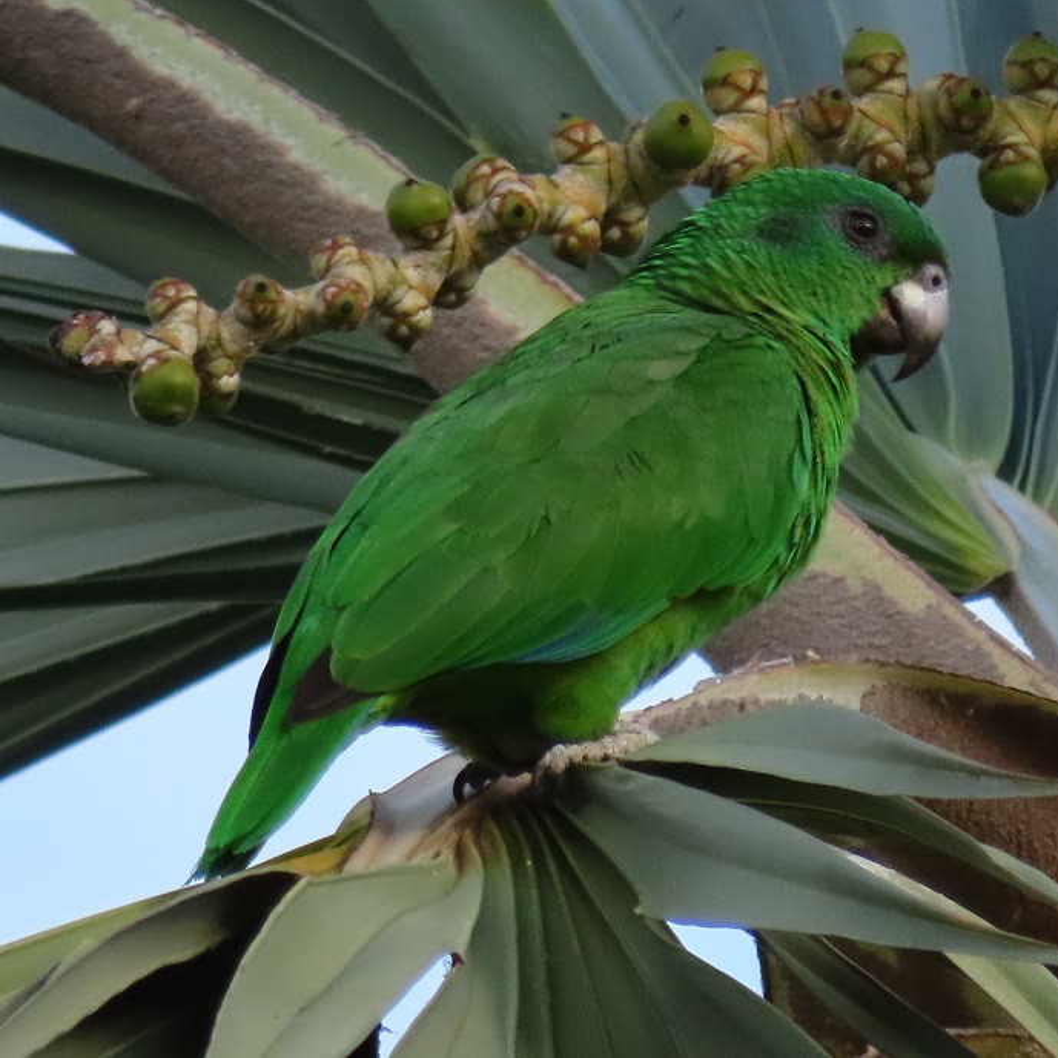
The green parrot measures 8.9 centimeters across.
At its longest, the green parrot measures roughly 25.1 centimeters.
